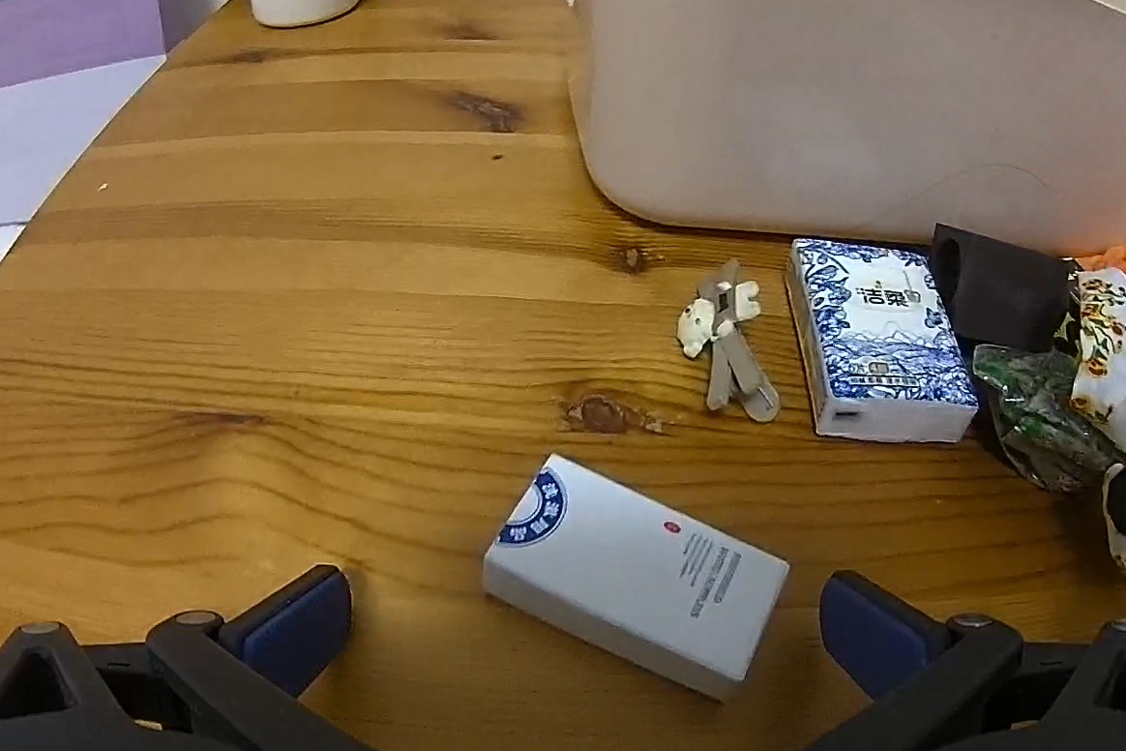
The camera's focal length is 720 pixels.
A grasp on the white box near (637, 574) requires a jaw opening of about 34 millimetres.
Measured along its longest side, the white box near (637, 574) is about 59 millimetres.
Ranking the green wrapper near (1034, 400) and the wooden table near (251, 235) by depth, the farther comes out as the wooden table.
